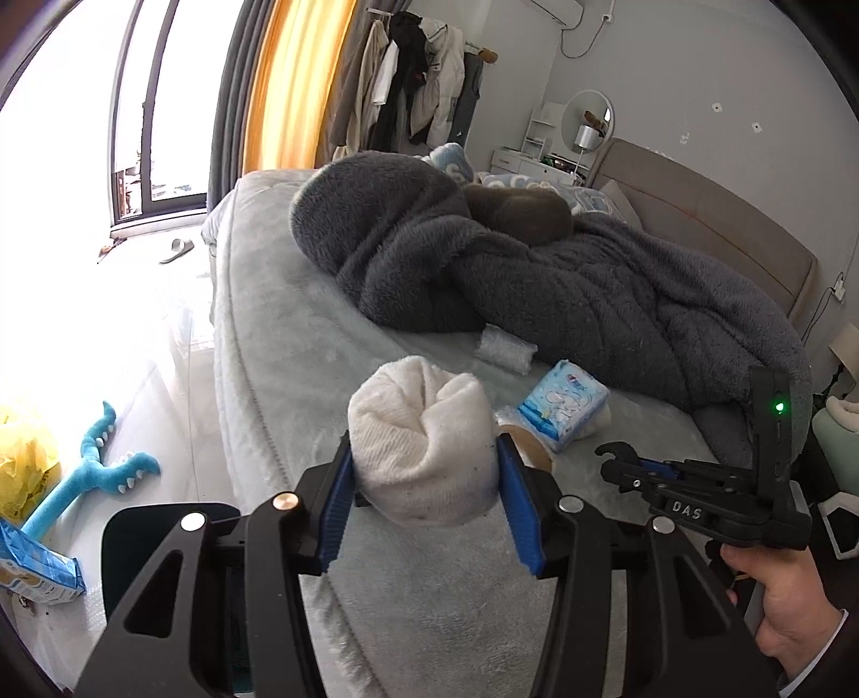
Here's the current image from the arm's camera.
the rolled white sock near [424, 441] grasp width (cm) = 4.7
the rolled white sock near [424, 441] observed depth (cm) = 9.9
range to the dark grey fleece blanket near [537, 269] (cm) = 33.7
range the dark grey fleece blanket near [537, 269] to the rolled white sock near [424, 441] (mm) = 293
